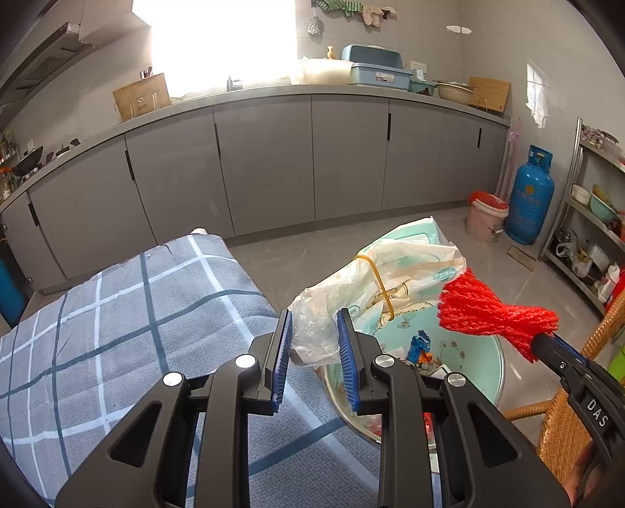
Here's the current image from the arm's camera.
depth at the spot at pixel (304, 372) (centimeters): 21
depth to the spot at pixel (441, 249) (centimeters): 15
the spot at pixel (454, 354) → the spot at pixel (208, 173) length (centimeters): 107
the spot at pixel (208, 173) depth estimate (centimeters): 95
